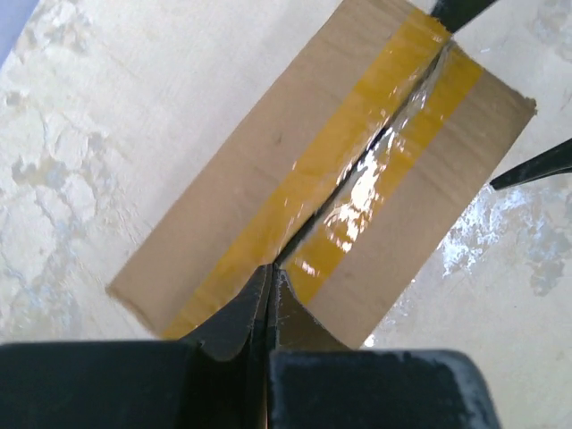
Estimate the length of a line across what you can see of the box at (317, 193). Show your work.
Physical size ≈ 11.4 cm
Opposite edges: (236, 128), (415, 273)
Apparent size = √((415 − 236)² + (273 − 128)²) = 230 px
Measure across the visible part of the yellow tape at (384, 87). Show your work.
Physical size ≈ 2.1 cm
Opposite edges: (291, 172), (325, 198)
Apparent size = √((325 − 291)² + (198 − 172)²) = 43 px
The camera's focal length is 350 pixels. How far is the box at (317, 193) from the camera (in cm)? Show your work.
Distance from the camera = focal length × physical size / apparent size = 350 × 11.4 / 230 = 17.3 cm
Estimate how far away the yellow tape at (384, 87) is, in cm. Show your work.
Distance from the camera = focal length × physical size / apparent size = 350 × 2.1 / 43 = 17.1 cm
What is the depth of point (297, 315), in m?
0.09
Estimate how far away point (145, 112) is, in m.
0.31
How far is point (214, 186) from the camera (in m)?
0.17
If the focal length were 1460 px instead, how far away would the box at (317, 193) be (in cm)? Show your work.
Distance from the camera = focal length × physical size / apparent size = 1460 × 11.4 / 230 = 72.4 cm
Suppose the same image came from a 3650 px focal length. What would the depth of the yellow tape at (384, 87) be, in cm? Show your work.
Distance from the camera = focal length × physical size / apparent size = 3650 × 2.1 / 43 = 178.3 cm
